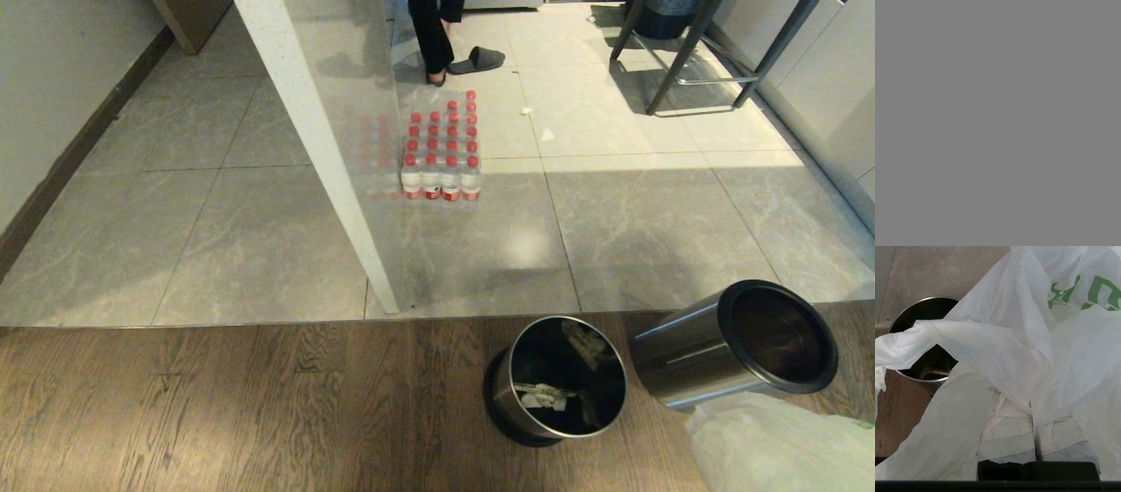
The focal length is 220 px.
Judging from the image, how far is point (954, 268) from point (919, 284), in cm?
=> Around 15.3 cm, point to point.
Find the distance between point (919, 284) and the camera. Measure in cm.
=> It's 88.8 cm away.
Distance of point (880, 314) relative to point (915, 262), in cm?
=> The distance is about 27.5 cm.
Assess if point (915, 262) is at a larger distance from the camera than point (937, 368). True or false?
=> true
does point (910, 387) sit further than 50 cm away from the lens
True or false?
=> true
